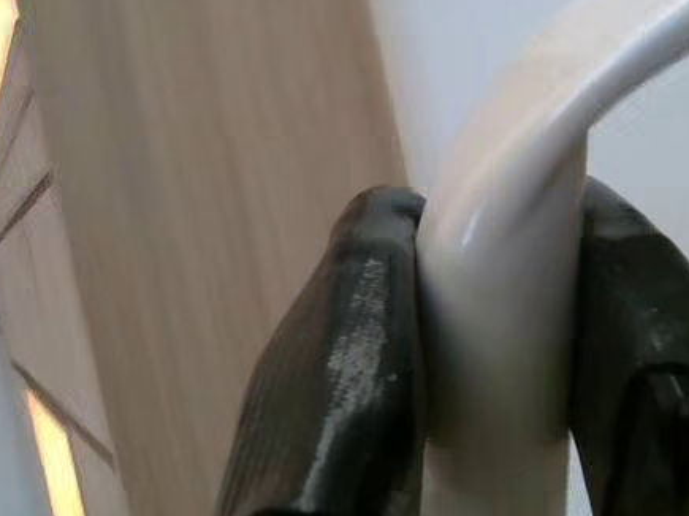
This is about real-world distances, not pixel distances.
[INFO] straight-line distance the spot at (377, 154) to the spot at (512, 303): 85.7 centimetres
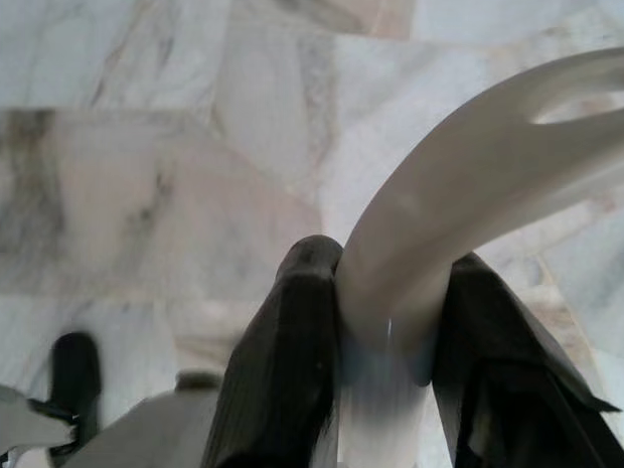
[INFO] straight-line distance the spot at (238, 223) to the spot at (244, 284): 10.0 centimetres
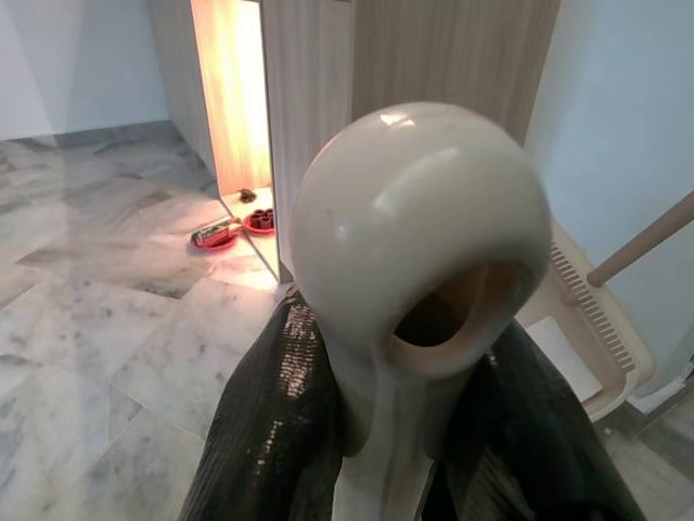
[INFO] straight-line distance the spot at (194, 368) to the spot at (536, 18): 106.0 centimetres
